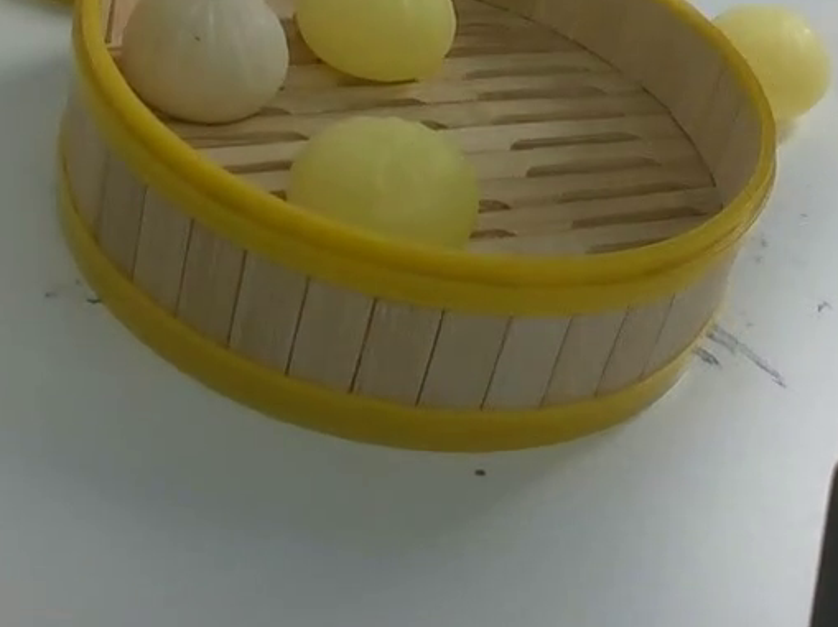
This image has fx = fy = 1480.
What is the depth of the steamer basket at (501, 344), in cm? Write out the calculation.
Actual span ≈ 18.8 cm
Edge pixels: (75, 84), (737, 249)
Span in the image = √((737 - 75)² + (249 - 84)²) = 682 px
Depth = focal length × actual span / span in the image = 1480 × 18.8 / 682 = 40.8 cm
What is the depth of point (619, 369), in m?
0.410
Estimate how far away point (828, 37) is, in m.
0.660
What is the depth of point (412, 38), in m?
0.482
